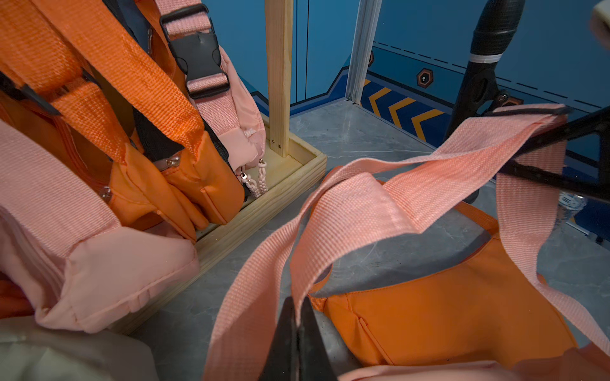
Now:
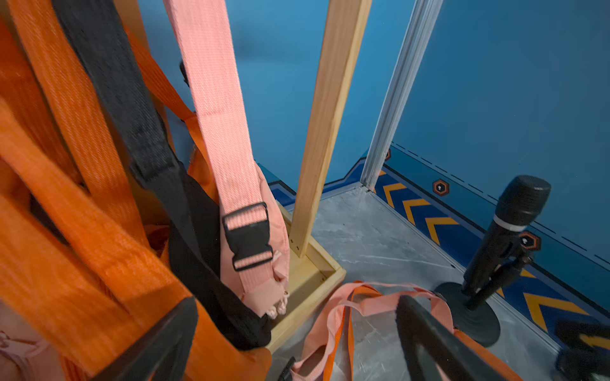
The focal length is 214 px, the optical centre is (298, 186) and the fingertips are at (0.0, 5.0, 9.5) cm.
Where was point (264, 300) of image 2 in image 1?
[234, 153]
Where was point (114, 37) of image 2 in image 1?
out of view
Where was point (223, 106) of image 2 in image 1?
out of view
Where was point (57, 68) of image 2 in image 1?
out of view
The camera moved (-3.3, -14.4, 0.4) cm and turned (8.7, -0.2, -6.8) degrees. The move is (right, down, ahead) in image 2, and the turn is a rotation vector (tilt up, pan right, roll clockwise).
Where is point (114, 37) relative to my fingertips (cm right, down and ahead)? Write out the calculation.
In image 1: out of view, so can't triangulate
Estimated depth ≈ 11.8 cm
Right of the camera ≈ -10.2 cm
Down from the camera ≈ -7.8 cm
From the fingertips = (right, down, depth) − fingertips = (-10.2, -7.8, 11.8) − (0.0, 5.0, 9.5) = (-10.2, -12.8, 2.3) cm
Between the fingers? no
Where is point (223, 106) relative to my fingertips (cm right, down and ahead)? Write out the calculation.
In image 1: out of view, so can't triangulate
Estimated depth ≈ 16.6 cm
Right of the camera ≈ -5.9 cm
Down from the camera ≈ -5.8 cm
From the fingertips = (right, down, depth) − fingertips = (-5.9, -5.8, 16.6) − (0.0, 5.0, 9.5) = (-5.9, -10.8, 7.1) cm
Between the fingers? no
